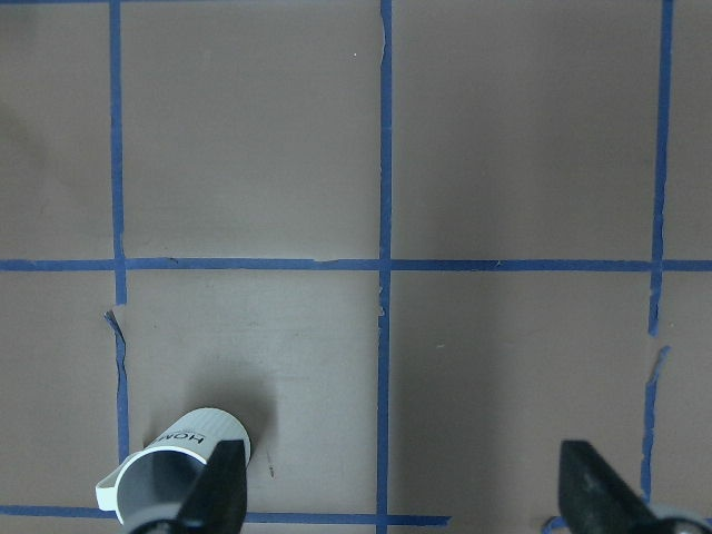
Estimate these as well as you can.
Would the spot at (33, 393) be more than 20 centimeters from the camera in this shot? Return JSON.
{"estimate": true}

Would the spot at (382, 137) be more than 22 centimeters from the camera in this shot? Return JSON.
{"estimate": true}

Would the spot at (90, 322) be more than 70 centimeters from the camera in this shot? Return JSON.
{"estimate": false}

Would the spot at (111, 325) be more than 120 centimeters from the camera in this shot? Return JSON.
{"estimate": false}

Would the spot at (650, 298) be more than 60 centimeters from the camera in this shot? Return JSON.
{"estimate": false}

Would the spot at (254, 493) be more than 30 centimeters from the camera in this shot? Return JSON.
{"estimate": true}

